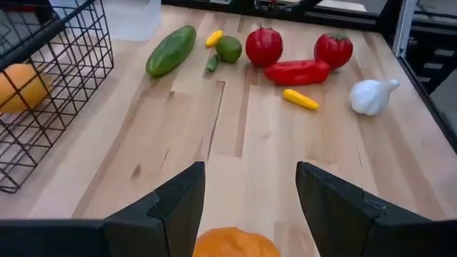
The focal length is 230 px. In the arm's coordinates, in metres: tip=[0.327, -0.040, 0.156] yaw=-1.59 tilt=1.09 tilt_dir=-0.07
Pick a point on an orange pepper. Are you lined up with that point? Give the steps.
Orange pepper: at (235, 243)
Spot straight below the gripper: (229, 244)
Error right in the image: about 0.005 m
Error up in the image: about 0.001 m
Image right, in the arm's axes = (cos(yaw), sin(yaw)) = (cos(-1.59), sin(-1.59)) = (-0.019, -1.000)
Image up, in the arm's axes = (-sin(yaw), cos(yaw)) = (1.000, -0.019)
Move = error right * image right + error up * image up = 0.005 * (-0.019, -1.000) + 0.001 * (1.000, -0.019) = (0.001, -0.005) m
Target = tip + move = (0.327, -0.040) + (0.001, -0.005) = (0.328, -0.045) m
Length of the move = sqrt(0.001^2 + (-0.005)^2) = 0.005 m
Lined up (within 0.02 m)? 0.005 < 0.02, so yes
